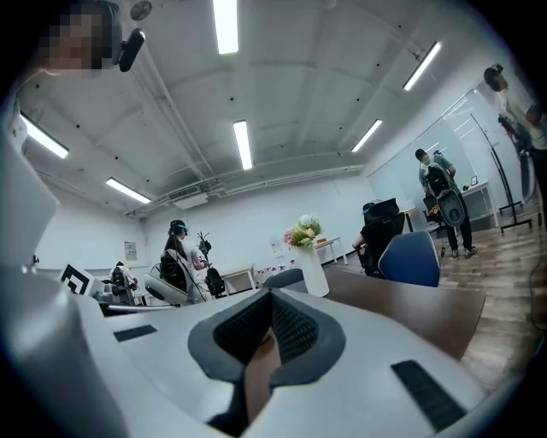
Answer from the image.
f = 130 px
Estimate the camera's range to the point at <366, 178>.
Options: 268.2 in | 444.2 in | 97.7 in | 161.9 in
161.9 in
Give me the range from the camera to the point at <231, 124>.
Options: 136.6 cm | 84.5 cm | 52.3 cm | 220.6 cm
220.6 cm
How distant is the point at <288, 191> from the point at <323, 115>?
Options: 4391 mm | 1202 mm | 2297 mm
2297 mm
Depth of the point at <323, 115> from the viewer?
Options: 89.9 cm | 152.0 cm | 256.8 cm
256.8 cm
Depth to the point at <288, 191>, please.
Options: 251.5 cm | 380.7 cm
380.7 cm
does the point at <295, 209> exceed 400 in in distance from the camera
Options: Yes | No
No
